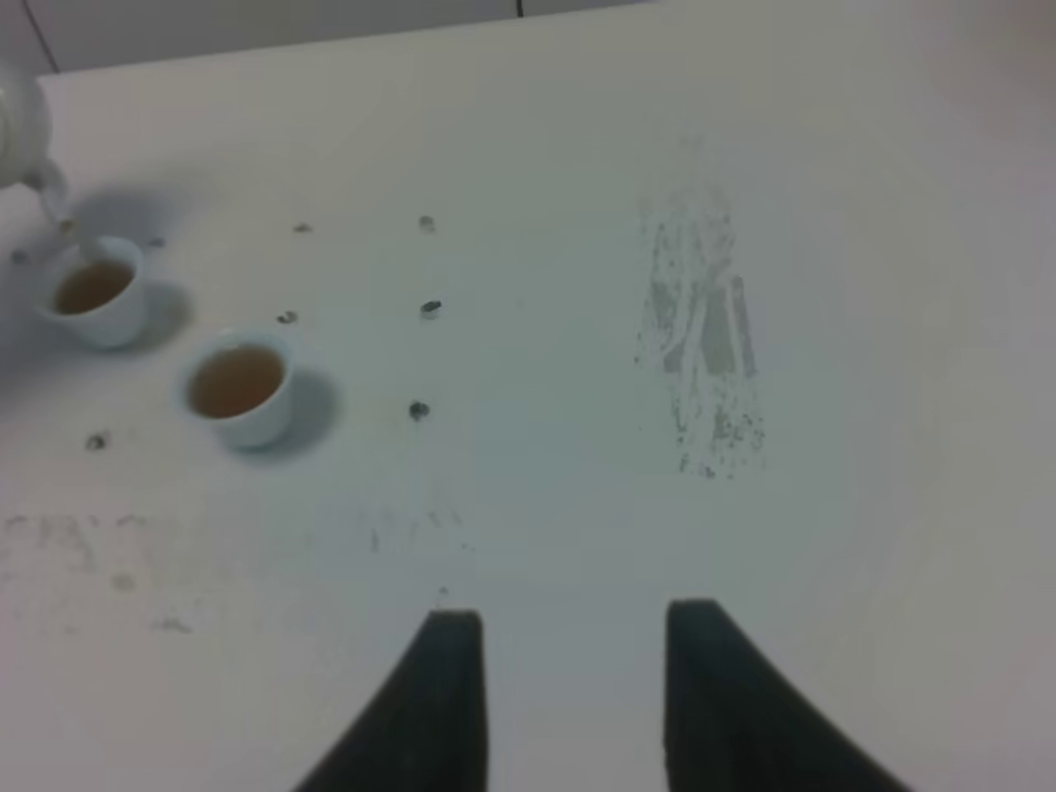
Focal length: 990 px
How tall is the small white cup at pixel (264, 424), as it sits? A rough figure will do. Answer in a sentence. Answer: The small white cup at pixel (264, 424) stands 30 millimeters high.
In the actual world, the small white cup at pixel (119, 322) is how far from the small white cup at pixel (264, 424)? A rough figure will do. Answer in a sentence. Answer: A string stretched from the small white cup at pixel (119, 322) to the small white cup at pixel (264, 424) would measure 115 millimeters.
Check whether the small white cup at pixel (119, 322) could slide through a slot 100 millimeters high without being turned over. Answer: yes
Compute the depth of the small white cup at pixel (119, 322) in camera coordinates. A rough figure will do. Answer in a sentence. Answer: The camera is separated from the small white cup at pixel (119, 322) by 508 millimeters.
